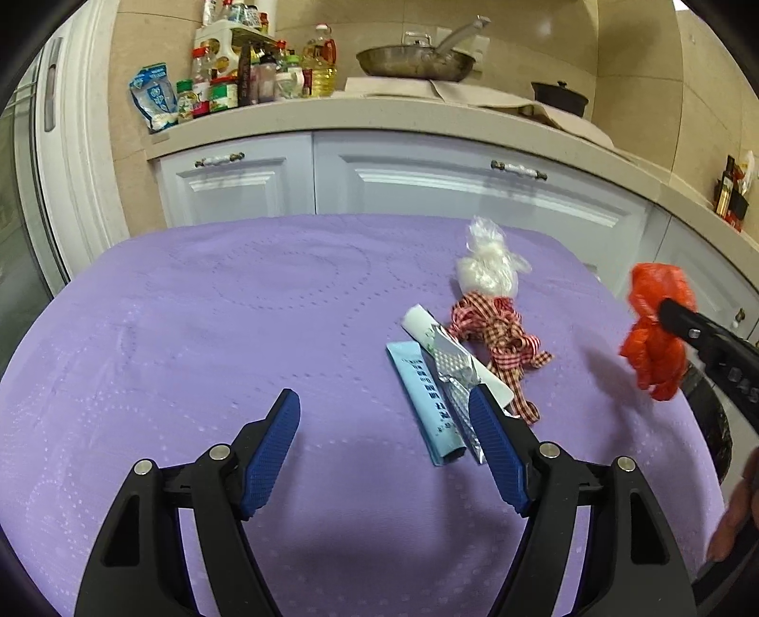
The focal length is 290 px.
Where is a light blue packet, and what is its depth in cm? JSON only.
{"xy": [441, 435], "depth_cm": 13.6}
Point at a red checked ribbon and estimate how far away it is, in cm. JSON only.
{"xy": [488, 320], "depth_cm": 18.2}
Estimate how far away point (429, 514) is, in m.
0.116
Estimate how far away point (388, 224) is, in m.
0.361
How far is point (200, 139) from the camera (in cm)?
42.9
